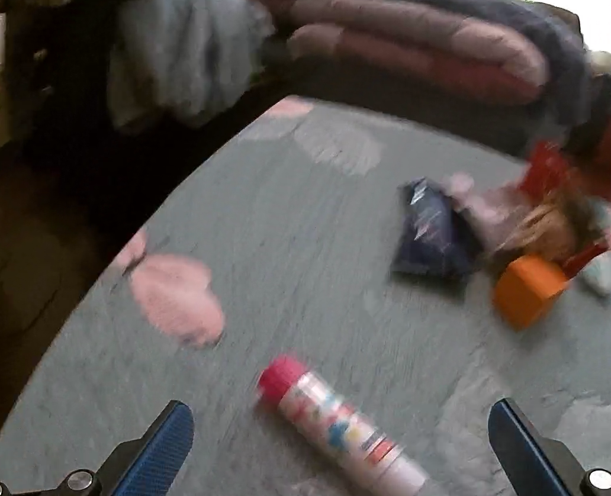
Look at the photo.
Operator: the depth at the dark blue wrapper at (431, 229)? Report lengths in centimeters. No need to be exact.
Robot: Somewhere near 25 centimeters.
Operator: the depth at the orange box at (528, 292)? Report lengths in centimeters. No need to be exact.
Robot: Somewhere near 19 centimeters.
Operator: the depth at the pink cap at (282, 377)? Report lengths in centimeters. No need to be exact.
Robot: Somewhere near 15 centimeters.
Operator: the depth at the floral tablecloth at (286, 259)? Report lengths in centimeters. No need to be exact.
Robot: Somewhere near 24 centimeters.
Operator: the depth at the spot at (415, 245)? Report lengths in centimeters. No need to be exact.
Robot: Somewhere near 24 centimeters.
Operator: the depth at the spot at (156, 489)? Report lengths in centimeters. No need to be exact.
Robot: Somewhere near 8 centimeters.
